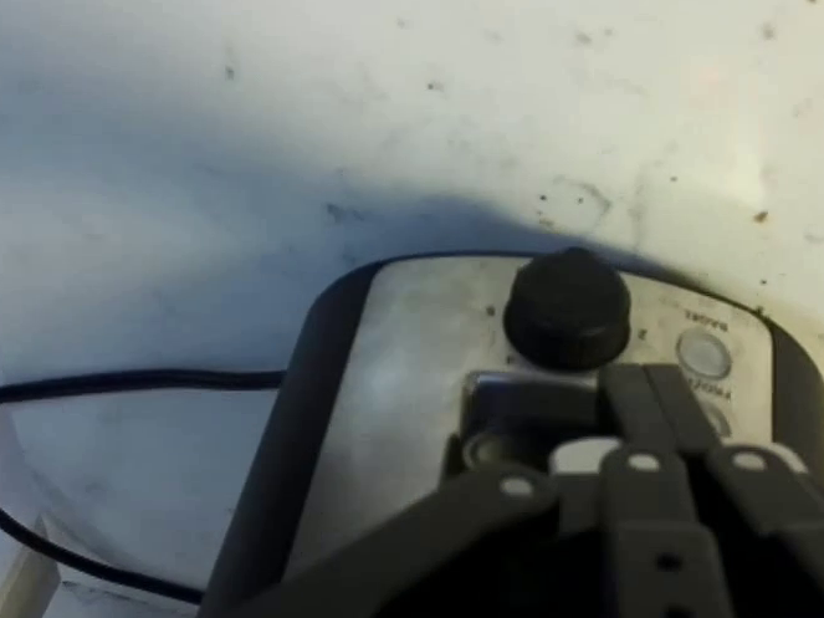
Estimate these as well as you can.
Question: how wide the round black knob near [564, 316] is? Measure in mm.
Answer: 28 millimetres

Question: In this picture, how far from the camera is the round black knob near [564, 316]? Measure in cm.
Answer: 20 centimetres from the camera.

